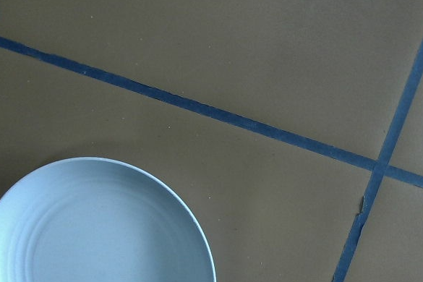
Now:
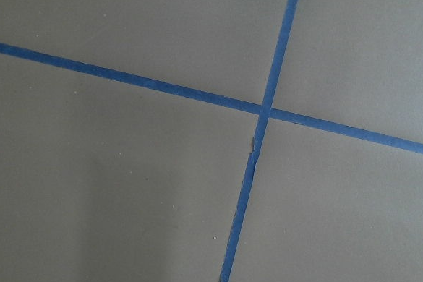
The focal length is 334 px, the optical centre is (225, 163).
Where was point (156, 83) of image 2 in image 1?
[257, 125]
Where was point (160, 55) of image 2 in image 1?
[266, 94]
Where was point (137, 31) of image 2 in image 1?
[242, 66]
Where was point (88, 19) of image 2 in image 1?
[191, 49]
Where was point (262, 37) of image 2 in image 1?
[386, 82]
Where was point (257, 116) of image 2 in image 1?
[370, 172]
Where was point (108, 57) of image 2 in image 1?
[208, 92]
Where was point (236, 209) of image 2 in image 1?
[333, 276]
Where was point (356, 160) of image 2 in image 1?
out of view
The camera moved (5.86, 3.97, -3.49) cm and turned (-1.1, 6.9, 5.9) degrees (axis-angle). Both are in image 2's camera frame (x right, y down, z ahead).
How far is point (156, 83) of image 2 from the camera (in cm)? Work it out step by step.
In image 1: (257, 125)
Lens distortion: small
With the camera's turn undone = (257, 125) rotated by (1.1, -6.9, -5.9) degrees = (212, 118)
Shift in x = 212 - 156 = 56 px
Pixels from centre = 212 - 225 = -13 px
Depth = (focal length * move right - pixels from centre * move ahead) / shift = (334 * 5.86 - (-13) * (-3.49)) / 56 = (1957.24 - 45.37) / 56 = 1911.87 / 56 = 34.1 cm
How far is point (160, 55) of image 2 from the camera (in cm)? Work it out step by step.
In image 1: (266, 94)
Lens distortion: small
With the camera's turn undone = (266, 94) rotated by (1.1, -6.9, -5.9) degrees = (218, 86)
Shift in x = 218 - 160 = 58 px
Pixels from centre = 218 - 225 = -7 px
Depth = (focal length * move right - pixels from centre * move ahead) / shift = (334 * 5.86 - (-7) * (-3.49)) / 58 = (1957.24 - 24.43) / 58 = 1932.81 / 58 = 33.3 cm
